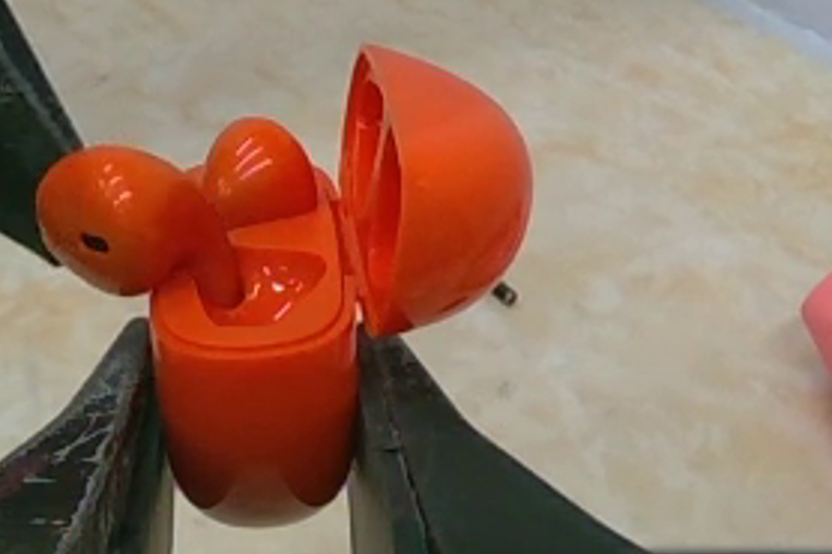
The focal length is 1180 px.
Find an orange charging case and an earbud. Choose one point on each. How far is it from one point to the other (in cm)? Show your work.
Orange charging case: at (408, 241), depth ≈ 10.7 cm
Earbud: at (127, 223), depth ≈ 11.4 cm
Difference across the image ≈ 2.7 cm
Depth difference = 11.4 - 10.7 = 0.7 cm
Straight-line distance = sqrt(difference across the image^2 + depth difference^2) = sqrt(2.7^2 + 0.7^2) = 2.8 cm
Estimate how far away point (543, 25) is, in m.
0.686
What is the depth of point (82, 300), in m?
0.434
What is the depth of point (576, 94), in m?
0.617
